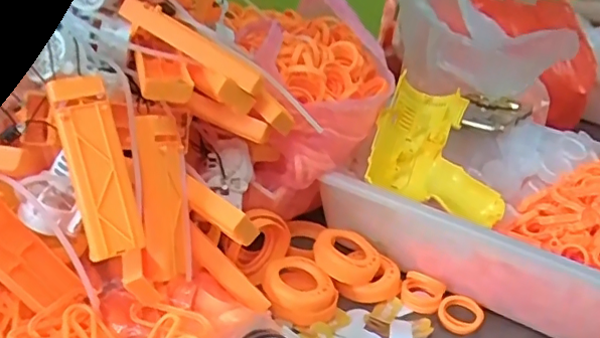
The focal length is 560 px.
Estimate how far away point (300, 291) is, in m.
0.44
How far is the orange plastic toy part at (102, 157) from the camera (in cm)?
34.1
